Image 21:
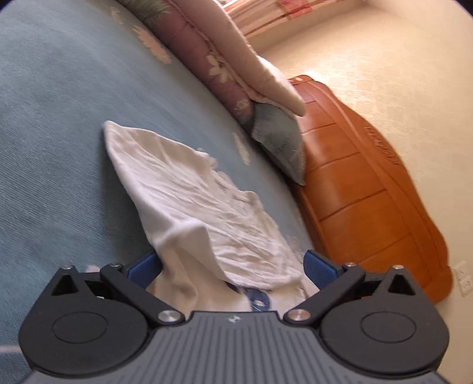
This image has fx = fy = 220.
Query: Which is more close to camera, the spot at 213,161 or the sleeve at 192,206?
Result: the sleeve at 192,206
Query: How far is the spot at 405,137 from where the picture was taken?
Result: 102.4 cm
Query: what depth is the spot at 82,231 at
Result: 11.9 cm
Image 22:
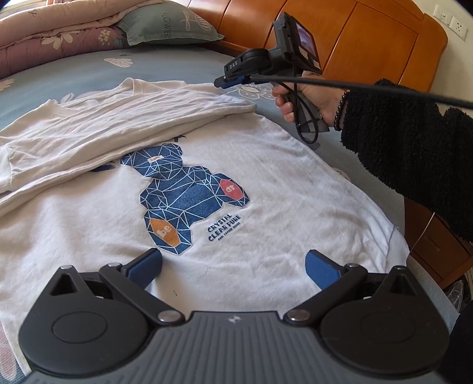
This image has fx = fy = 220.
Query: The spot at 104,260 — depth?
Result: 12.8 cm
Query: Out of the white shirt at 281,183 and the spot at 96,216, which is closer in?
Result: the spot at 96,216
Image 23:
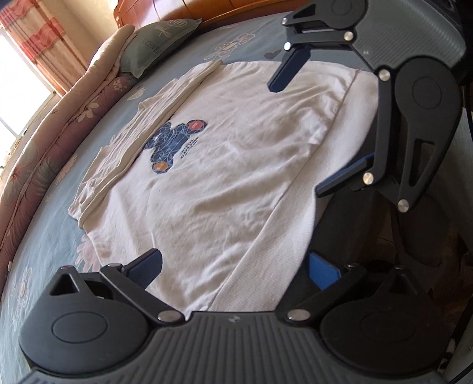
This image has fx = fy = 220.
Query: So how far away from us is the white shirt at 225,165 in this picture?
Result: 23.1 cm
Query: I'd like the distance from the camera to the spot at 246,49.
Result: 43.8 cm
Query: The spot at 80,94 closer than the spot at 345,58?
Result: no
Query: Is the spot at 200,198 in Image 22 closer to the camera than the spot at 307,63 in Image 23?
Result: yes
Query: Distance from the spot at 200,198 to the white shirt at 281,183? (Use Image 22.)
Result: 10.4 cm
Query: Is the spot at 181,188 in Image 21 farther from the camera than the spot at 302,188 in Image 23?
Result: yes
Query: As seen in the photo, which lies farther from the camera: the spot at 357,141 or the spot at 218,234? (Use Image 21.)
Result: the spot at 357,141
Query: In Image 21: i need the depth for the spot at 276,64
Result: 188.4 cm
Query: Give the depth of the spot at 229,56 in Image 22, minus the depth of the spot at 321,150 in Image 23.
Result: 61.0 cm
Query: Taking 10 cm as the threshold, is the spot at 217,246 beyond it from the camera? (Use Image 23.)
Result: yes
